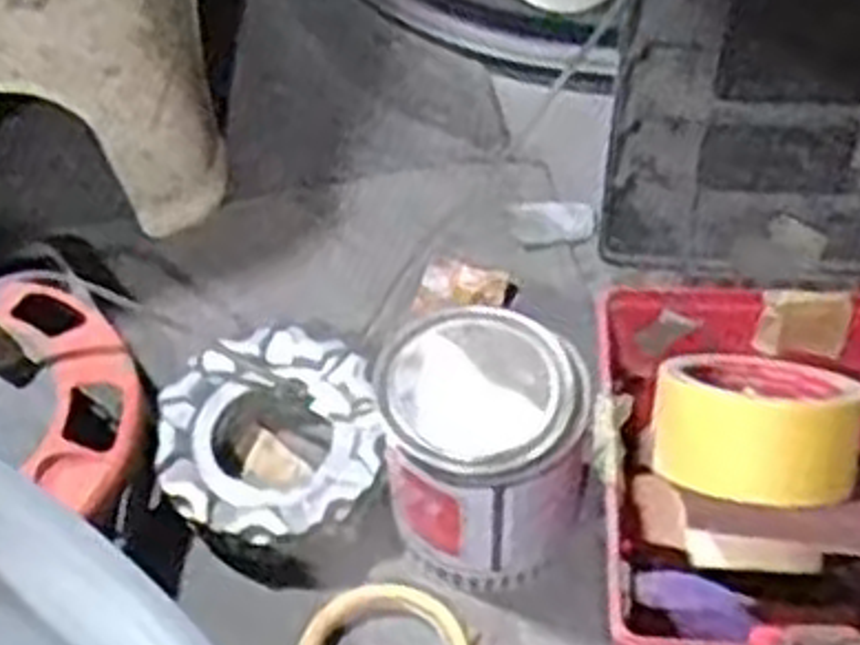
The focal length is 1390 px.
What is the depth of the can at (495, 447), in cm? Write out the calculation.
Edge pixels: (481, 306), (481, 589)
True size ≈ 14.8 cm
Apparent size = 589 - 306 = 283 px
Depth = focal length * true size / apparent size = 1390 * 14.8 / 283 = 72.7 cm
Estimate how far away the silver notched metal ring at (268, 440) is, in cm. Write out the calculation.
Edge pixels: (277, 324), (277, 589)
True size ≈ 15.2 cm
Apparent size = 589 - 324 = 265 px
Depth = focal length * true size / apparent size = 1390 * 15.2 / 265 = 79.7 cm
